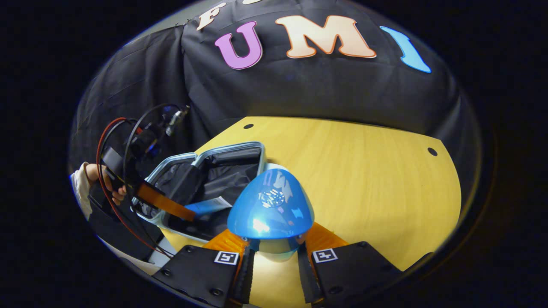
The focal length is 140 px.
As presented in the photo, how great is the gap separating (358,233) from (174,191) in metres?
0.443

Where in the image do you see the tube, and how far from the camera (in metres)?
(209, 206), 0.278 metres

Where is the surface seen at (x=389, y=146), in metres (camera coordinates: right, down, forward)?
(0.423, -0.050, 0.374)

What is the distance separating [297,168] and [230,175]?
0.194m

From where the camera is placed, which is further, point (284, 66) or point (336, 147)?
point (284, 66)

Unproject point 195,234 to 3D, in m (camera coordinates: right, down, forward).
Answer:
(-0.177, 0.192, 0.224)

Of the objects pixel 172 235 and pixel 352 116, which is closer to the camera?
pixel 172 235

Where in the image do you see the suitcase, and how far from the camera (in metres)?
[205, 179], 0.391 metres

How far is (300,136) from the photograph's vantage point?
0.537 meters

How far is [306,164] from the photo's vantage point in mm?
400

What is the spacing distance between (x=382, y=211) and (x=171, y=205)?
450 mm

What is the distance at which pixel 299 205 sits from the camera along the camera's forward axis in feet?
0.253

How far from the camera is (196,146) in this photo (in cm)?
115.8

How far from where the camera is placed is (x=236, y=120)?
0.942 meters

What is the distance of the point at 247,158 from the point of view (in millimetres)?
406

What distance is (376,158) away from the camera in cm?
34.8

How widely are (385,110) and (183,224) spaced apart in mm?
852

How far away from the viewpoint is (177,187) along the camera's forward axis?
0.291 m

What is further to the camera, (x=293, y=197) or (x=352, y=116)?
(x=352, y=116)
